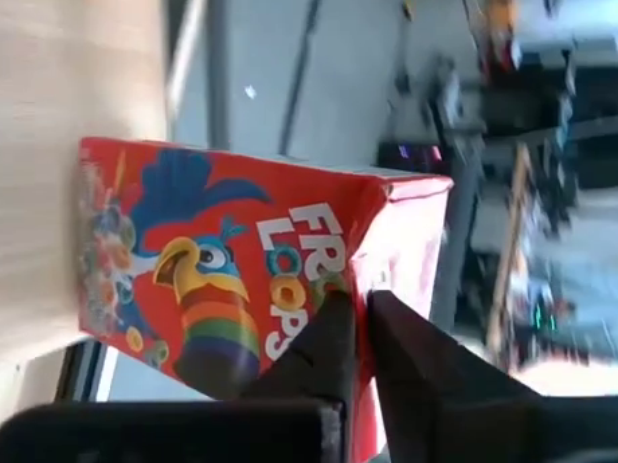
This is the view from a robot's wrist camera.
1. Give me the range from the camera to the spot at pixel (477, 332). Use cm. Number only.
291.8
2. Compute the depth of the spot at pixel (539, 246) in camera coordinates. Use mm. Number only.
3179
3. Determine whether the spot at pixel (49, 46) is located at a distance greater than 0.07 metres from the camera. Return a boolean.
True
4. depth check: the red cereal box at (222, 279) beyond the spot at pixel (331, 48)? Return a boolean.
False
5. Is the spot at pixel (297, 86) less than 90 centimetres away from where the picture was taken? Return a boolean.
False
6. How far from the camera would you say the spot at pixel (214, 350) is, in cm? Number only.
13.0
